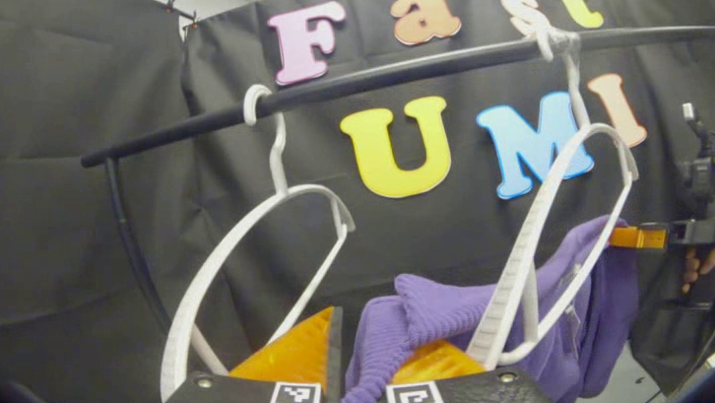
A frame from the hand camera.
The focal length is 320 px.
Work out how far point (369, 192) is from the camera's viewpoint. In centimeters, please. Roughly is fine. Tell me briefly.

It's about 86 centimeters away.

Work out how far point (465, 2) is from the camera's viewpoint. In centimeters, please. Roughly is fine. Tell me briefly.

It's about 85 centimeters away.

Work out how far point (494, 97) is from the camera's viewpoint. In centimeters, please. Roughly is fine. Tell me briefly.

It's about 77 centimeters away.

Work out how far point (333, 112) is from the camera's viewpoint. In centimeters, please. Roughly is fine. Tell me briefly.

It's about 84 centimeters away.

Work out how far point (173, 117) is from the camera's viewpoint. In centimeters, please. Roughly is fine. Tell me briefly.

It's about 89 centimeters away.

Work out how far point (321, 26) is from the camera's viewpoint. In centimeters, please. Roughly is fine. Tell me briefly.

It's about 88 centimeters away.

please estimate depth for point (475, 35)
In centimeters, please. Roughly is fine. Tell me briefly.

86 centimeters or so.

How distant is point (494, 97) from point (321, 26) (centimeters)? Roughly is fine. Tell me briefly.

About 62 centimeters apart.

